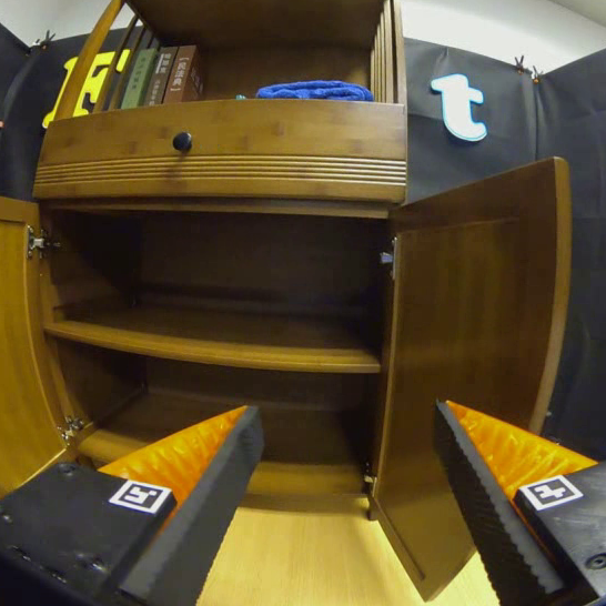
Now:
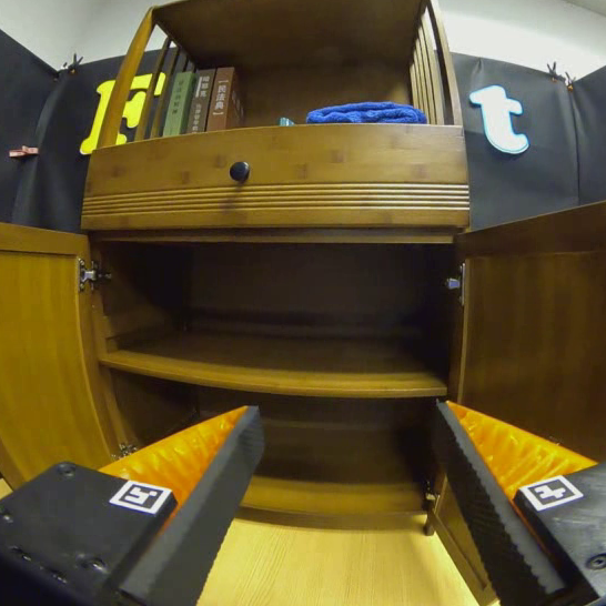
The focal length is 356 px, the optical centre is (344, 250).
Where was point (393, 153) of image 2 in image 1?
[333, 128]
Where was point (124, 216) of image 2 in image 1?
[73, 185]
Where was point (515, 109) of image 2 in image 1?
[476, 98]
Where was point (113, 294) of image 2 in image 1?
[62, 264]
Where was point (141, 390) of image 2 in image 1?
[85, 359]
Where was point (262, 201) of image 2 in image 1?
[203, 171]
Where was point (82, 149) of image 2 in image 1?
[44, 122]
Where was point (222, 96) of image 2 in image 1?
[181, 72]
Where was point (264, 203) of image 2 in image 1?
[205, 173]
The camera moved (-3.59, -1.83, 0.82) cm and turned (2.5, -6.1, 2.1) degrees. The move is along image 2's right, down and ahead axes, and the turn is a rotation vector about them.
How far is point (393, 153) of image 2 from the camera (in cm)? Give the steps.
Match in image 1: (333, 128)
Lens distortion: too large to triangulate
Depth ~ 43.0 cm
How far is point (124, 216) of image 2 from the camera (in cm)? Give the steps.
Match in image 1: (73, 185)
Lens distortion: too large to triangulate
Depth ~ 41.8 cm
